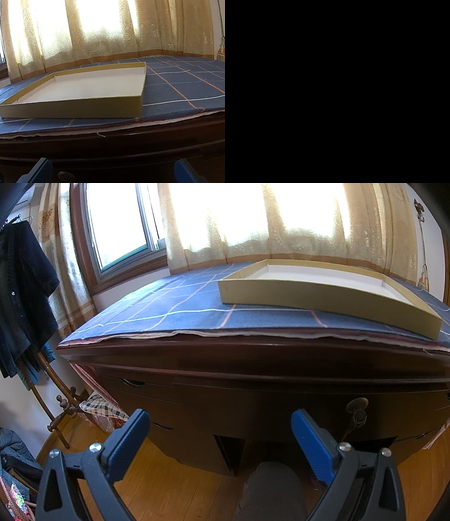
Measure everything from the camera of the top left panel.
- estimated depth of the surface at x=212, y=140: 16.8 cm
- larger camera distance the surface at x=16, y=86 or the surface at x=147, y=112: the surface at x=16, y=86
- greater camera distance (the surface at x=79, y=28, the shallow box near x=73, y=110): the surface at x=79, y=28
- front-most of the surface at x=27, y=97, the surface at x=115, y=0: the surface at x=27, y=97
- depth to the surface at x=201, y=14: 57.2 cm
